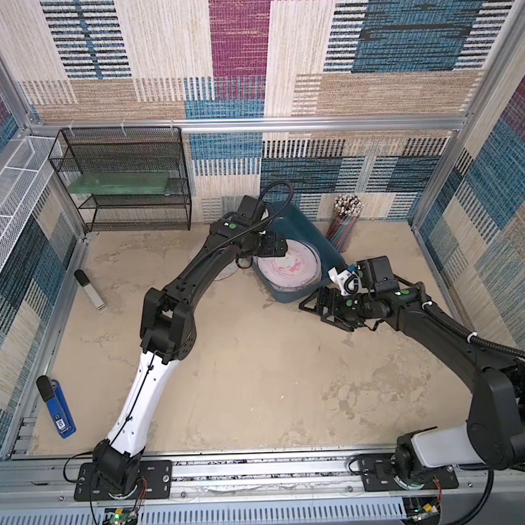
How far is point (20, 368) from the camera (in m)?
0.920
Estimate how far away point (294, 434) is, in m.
0.811
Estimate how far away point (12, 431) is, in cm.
87.1
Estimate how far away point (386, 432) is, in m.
0.810
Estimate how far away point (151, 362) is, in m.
0.650
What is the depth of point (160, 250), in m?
1.167
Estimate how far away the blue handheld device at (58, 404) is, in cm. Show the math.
Real size ≈ 16.1 cm
Opposite edges: (42, 374), (73, 435)
Apparent size = √((73 − 42)² + (435 − 374)²) = 68 px
Focal length ≈ 350 px
Distance = focal length × real size ÷ apparent size = 350 × 16.1 ÷ 68 = 82.9 cm
